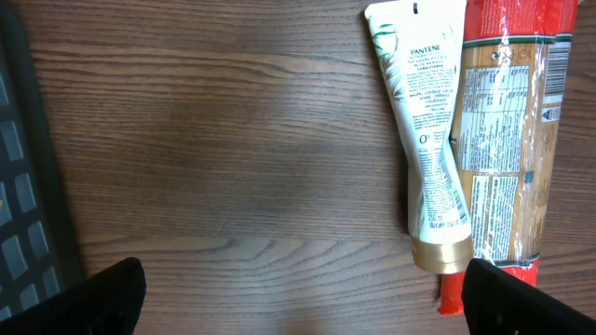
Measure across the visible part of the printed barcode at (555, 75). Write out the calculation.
Physical size ≈ 4.3 cm
Edge pixels: (551, 102), (560, 43)
Size in the image = √((560 - 551)² + (102 - 43)²) = 60 px
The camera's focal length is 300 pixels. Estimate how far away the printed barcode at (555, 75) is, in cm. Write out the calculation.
Depth = focal length × physical size / size in the image = 300 × 4.3 / 60 = 21.5 cm
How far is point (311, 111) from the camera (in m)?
0.254
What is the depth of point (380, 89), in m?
0.252
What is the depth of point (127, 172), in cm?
26.0
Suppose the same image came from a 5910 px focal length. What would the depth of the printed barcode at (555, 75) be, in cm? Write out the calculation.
Depth = focal length × physical size / size in the image = 5910 × 4.3 / 60 = 423.6 cm
